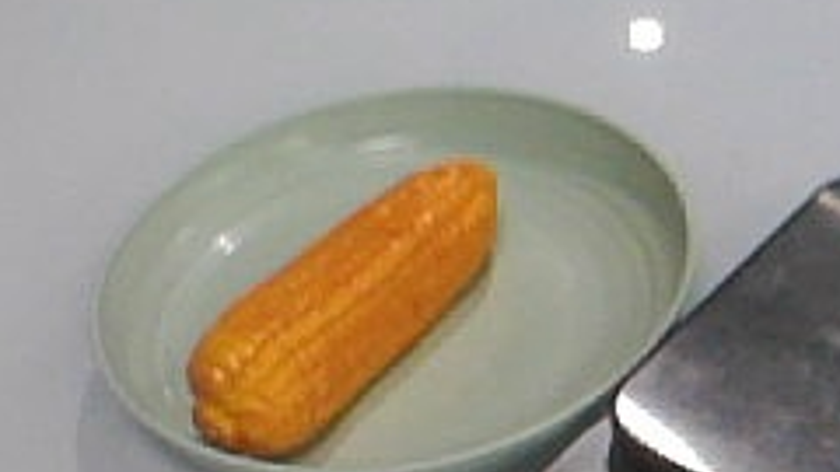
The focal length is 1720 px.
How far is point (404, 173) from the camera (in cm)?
62.2
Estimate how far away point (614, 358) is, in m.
0.53
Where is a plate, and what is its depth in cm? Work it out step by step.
Pixel: (586, 281)
Edges: (98, 353), (691, 234)
Apparent span = √((691 − 98)² + (353 − 234)²) = 605 px
True span ≈ 19.4 cm
Distance = focal length × true span ÷ apparent span = 1720 × 19.4 ÷ 605 = 55.2 cm
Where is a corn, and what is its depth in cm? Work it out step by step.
Pixel: (288, 358)
Edges: (301, 253), (398, 354)
Apparent span = √((398 − 301)² + (354 − 253)²) = 140 px
True span ≈ 4.3 cm
Distance = focal length × true span ÷ apparent span = 1720 × 4.3 ÷ 140 = 52.8 cm
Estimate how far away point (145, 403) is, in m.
0.53
